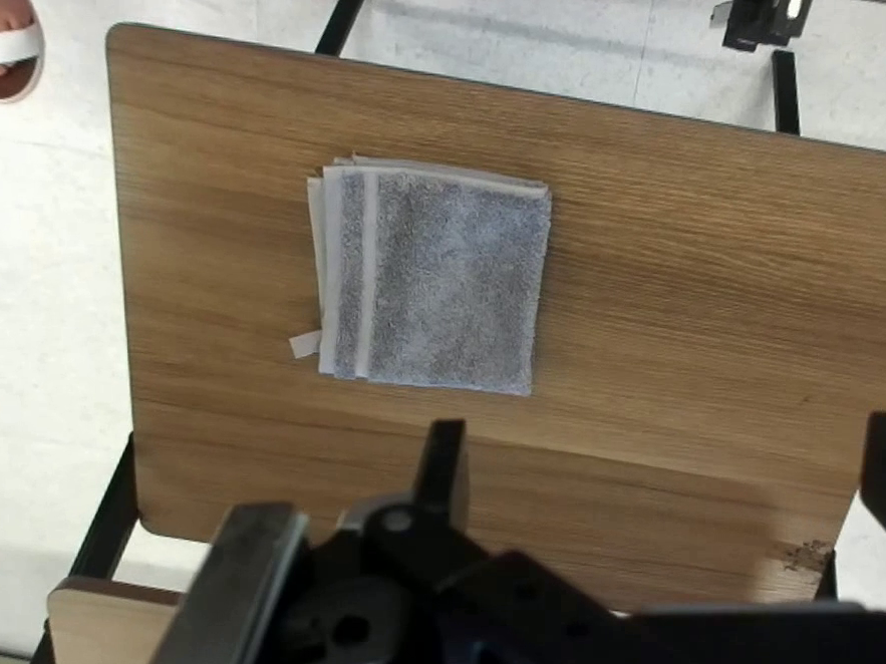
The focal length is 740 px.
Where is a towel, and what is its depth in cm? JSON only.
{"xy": [450, 277], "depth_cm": 52.8}
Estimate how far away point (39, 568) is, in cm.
166.4
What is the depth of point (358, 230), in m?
0.509
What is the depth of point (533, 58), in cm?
113.6
